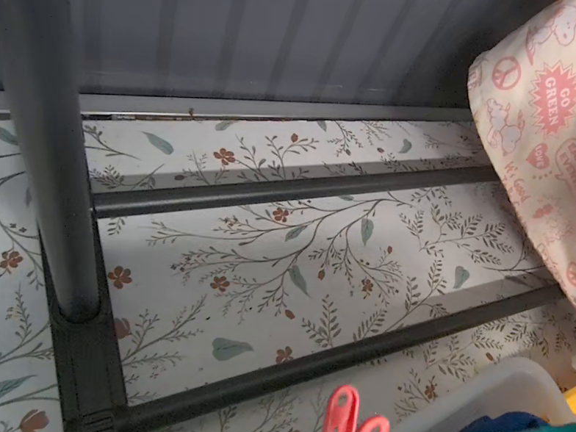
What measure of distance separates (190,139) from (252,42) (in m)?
0.11

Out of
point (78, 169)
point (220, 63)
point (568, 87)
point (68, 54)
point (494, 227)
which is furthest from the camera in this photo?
point (494, 227)

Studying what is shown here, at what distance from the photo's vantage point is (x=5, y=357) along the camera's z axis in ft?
1.27

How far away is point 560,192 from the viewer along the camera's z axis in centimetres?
50.2

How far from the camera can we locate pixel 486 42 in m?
0.59

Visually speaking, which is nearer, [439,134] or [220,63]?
[220,63]

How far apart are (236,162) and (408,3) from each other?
0.782 ft

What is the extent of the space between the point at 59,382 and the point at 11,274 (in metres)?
0.09

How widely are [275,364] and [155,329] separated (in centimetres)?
9.6

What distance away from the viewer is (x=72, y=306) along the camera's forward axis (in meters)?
0.35

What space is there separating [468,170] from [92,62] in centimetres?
39.2

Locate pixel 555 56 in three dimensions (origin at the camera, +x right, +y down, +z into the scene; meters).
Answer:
(0.261, -0.147, 0.441)

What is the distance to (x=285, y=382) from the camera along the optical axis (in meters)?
0.39

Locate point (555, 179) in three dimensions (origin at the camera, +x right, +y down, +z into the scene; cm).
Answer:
(30.0, -3.9, 50.3)

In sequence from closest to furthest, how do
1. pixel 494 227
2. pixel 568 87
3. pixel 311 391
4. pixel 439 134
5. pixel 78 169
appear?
pixel 78 169, pixel 311 391, pixel 568 87, pixel 494 227, pixel 439 134

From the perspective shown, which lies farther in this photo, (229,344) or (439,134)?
(439,134)

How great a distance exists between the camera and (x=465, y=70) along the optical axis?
627mm

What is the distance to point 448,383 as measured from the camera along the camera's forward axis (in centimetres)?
45.8

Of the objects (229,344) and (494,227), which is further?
(494,227)

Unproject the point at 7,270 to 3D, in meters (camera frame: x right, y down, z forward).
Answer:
(-0.192, 0.038, 0.415)

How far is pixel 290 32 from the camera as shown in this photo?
519 mm

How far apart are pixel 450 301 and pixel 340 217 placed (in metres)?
0.14

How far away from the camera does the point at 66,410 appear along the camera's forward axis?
0.35 metres
